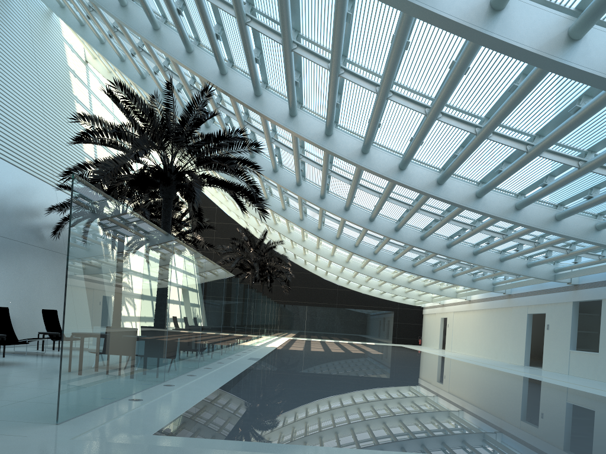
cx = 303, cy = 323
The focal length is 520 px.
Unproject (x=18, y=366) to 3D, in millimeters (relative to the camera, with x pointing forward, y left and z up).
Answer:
(10372, 5716, -871)

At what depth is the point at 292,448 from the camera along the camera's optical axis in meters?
5.19

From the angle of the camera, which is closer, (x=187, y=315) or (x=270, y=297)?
(x=187, y=315)

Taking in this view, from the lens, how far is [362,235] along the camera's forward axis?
21169 millimetres

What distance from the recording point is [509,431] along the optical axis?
6913mm

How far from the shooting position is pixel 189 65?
40.0 feet

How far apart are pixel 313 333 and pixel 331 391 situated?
31.8m

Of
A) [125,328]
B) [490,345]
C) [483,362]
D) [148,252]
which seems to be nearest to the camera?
[125,328]

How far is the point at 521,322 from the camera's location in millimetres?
22745

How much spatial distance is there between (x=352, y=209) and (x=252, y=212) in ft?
43.8

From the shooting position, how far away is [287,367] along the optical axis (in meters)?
14.6

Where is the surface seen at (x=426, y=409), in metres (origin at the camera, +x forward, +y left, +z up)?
(8.36, -2.00, -1.41)

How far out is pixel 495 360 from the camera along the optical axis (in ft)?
82.8

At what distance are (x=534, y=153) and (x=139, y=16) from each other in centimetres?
956

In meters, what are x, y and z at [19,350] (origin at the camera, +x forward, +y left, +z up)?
(14.05, 7.71, -0.75)

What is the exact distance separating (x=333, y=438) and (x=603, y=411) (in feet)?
21.3

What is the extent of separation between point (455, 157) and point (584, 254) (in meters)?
6.89

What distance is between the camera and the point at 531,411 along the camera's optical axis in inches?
352

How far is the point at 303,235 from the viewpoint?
28.5 meters

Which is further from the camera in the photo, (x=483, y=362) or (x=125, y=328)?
(x=483, y=362)

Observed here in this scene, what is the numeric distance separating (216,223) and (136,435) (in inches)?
1552

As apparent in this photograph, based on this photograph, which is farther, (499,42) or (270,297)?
(270,297)

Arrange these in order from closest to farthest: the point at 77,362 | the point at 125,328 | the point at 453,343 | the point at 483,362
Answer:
the point at 77,362 → the point at 125,328 → the point at 483,362 → the point at 453,343
